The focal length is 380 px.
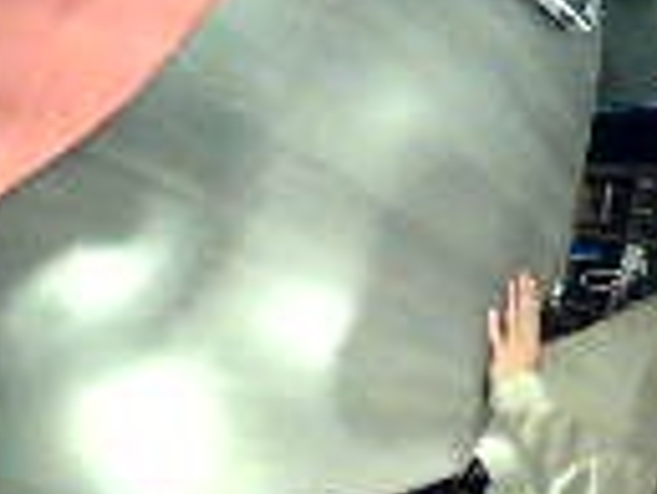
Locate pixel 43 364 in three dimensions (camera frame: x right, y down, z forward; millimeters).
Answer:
(-204, 80, 224)

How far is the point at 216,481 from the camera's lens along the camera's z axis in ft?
0.98

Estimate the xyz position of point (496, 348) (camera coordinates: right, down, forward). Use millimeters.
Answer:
(220, 130, 462)

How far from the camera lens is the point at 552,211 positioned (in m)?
0.51

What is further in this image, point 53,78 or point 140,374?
point 140,374

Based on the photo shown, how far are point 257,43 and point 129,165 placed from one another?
0.14 meters

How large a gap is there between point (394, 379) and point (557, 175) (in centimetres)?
38.5

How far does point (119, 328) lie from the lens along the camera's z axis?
0.25 meters

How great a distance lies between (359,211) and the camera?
1.124 ft

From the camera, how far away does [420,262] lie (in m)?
0.39

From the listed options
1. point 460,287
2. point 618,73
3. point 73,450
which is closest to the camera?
point 73,450

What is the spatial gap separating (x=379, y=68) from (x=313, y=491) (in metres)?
0.43

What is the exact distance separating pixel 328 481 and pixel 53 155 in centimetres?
39.1

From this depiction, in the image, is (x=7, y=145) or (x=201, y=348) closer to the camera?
(x=7, y=145)

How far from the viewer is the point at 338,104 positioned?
32.1 cm

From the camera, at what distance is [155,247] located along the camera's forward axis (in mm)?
260

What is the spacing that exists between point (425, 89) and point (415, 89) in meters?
0.01

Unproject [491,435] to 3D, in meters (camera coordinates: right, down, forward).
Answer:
(0.221, 0.250, 0.453)

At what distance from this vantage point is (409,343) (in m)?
0.40

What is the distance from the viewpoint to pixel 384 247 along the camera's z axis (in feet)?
1.19

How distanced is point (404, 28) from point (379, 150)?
13.0 centimetres

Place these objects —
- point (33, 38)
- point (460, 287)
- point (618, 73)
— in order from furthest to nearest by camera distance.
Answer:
1. point (618, 73)
2. point (460, 287)
3. point (33, 38)
